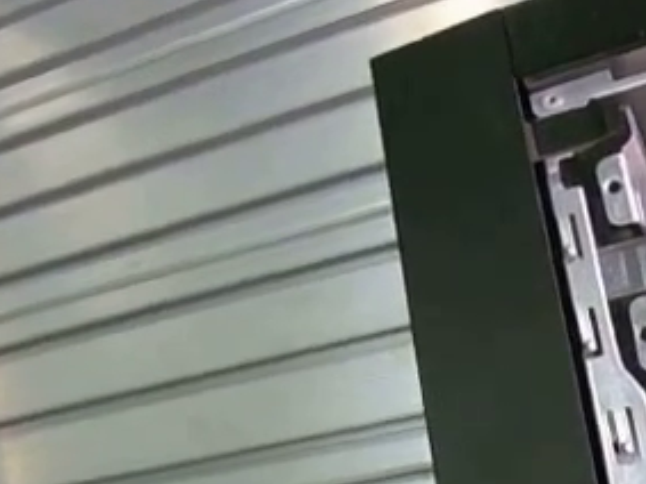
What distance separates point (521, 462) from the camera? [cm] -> 18.7 cm.
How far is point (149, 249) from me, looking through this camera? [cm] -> 47.7 cm.
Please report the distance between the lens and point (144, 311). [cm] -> 47.0 cm.
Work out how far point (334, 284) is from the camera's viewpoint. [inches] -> 16.6 in.
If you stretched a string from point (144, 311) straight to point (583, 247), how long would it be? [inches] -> 12.2 in.
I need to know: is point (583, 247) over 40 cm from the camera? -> No.
